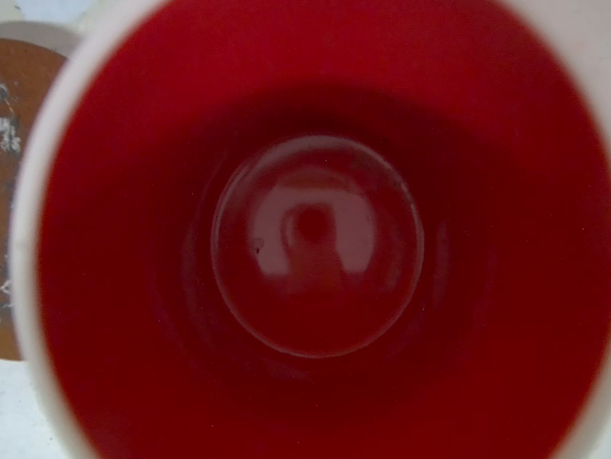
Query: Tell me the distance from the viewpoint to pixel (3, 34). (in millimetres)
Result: The range from the camera to pixel (3, 34) is 132 mm.
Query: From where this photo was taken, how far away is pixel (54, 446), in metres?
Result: The range from the camera to pixel (54, 446) is 0.138 m.
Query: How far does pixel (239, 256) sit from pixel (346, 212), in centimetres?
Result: The segment joining pixel (346, 212) and pixel (239, 256) has a length of 4.3 cm.
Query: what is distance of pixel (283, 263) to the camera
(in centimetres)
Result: From the lens, pixel (283, 263) is about 12.4 cm away.
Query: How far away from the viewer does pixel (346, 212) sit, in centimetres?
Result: Measured from the camera, pixel (346, 212) is 12.5 cm away.
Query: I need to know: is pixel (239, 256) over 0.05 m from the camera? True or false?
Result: true
